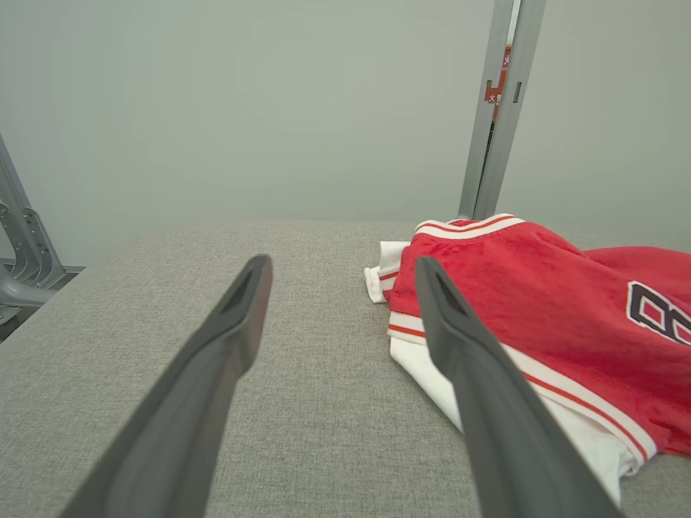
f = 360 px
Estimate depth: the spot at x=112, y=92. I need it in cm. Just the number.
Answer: 64.2
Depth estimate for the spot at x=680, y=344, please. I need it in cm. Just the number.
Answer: 19.6
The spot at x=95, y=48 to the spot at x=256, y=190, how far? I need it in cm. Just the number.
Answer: 38.3
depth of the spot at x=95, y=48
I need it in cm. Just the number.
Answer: 60.2
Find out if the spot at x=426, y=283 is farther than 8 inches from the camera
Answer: No.
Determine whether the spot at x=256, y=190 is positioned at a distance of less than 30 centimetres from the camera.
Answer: No.
